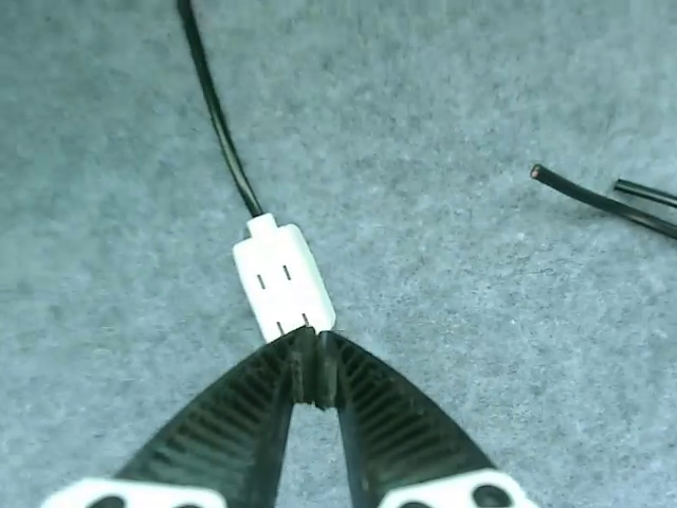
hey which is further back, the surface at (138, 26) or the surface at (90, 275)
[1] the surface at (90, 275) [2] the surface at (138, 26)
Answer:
1
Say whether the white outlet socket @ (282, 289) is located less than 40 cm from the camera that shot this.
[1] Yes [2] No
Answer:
1
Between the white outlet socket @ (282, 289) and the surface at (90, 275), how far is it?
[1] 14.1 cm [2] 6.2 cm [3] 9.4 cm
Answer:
3
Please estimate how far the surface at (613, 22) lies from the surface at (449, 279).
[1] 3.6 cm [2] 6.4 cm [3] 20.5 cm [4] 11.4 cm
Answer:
4
